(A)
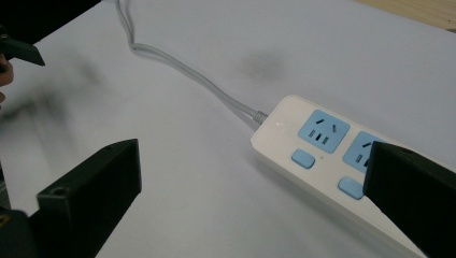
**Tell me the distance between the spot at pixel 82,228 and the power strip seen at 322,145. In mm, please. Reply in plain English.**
Estimated: 182 mm.

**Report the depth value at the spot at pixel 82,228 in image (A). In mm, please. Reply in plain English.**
61 mm from the camera.

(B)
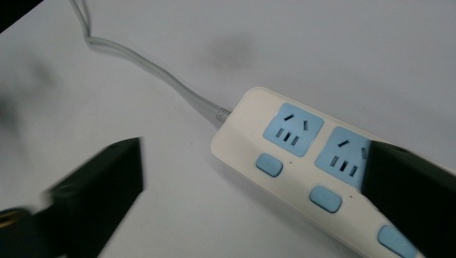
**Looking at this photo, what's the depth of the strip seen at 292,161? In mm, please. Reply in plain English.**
162 mm.

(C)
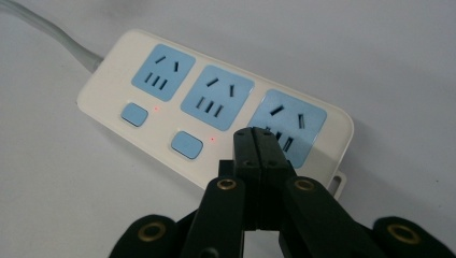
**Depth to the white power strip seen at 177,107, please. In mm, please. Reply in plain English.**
The white power strip seen at 177,107 sits about 138 mm away.

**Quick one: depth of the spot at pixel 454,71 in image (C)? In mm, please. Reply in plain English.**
It's 134 mm away.

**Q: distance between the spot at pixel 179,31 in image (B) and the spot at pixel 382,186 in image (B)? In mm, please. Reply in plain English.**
I get 283 mm.

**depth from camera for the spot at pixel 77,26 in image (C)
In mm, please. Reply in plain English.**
I'd estimate 227 mm.

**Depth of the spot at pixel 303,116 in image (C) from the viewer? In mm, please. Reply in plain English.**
The spot at pixel 303,116 in image (C) sits about 121 mm away.

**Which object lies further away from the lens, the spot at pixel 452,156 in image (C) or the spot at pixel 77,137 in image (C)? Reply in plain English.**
I think the spot at pixel 77,137 in image (C).

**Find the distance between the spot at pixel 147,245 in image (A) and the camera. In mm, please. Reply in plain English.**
222 mm from the camera.

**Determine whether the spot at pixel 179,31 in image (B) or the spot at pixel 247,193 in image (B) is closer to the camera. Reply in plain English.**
The spot at pixel 247,193 in image (B) is closer.

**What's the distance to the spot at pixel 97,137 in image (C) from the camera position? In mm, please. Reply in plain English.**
Approximately 178 mm.

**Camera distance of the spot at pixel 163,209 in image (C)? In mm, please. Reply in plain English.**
Looks like 149 mm.

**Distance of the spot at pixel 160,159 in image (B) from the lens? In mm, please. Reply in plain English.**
Depth: 225 mm.

